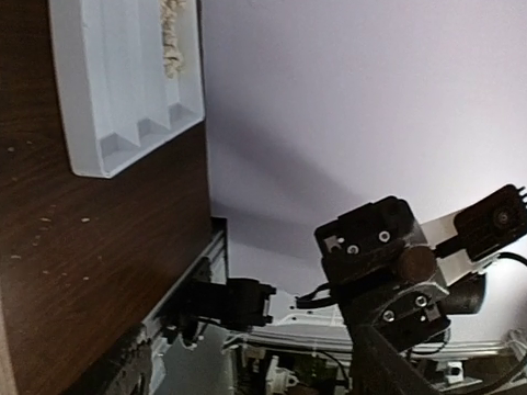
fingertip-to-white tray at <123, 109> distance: 375 mm.
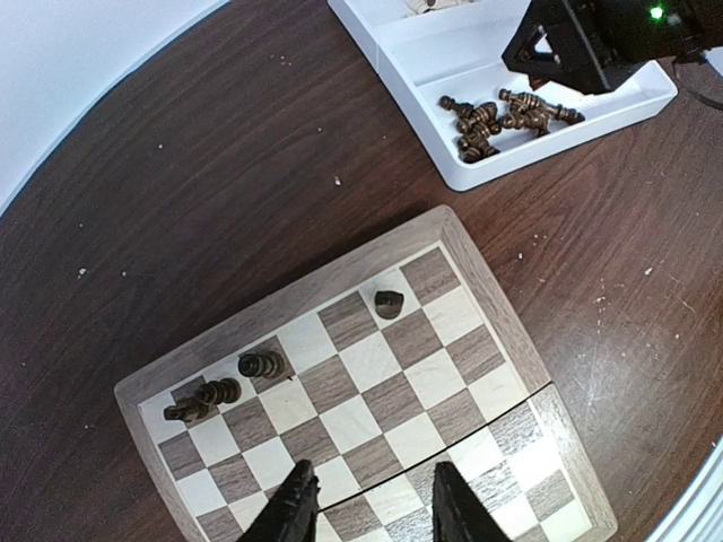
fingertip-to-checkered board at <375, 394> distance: 142 mm.
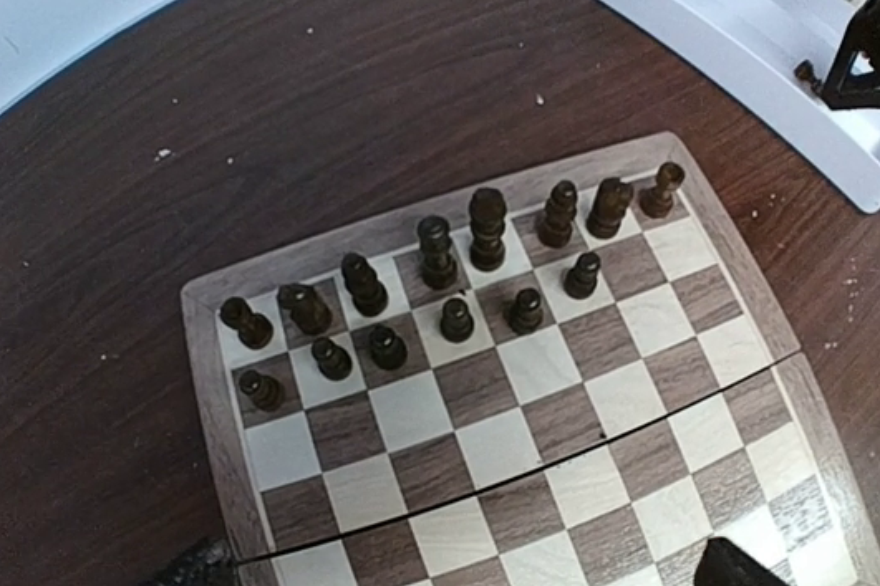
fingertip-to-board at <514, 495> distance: 139 mm.
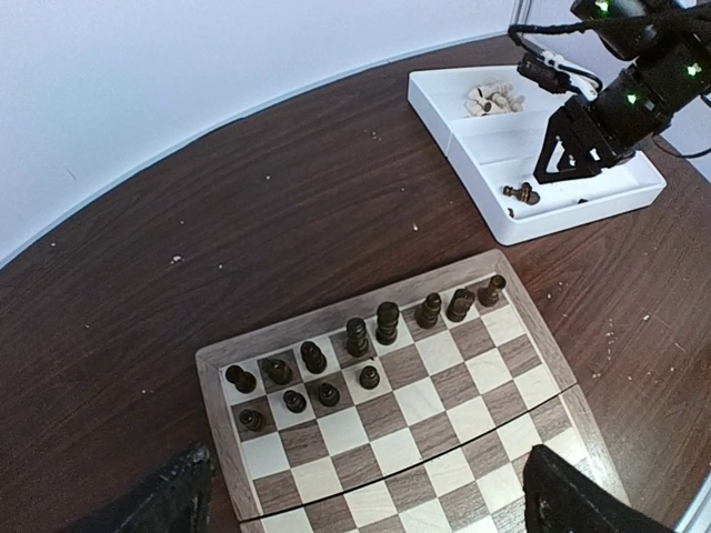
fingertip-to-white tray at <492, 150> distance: 427 mm.
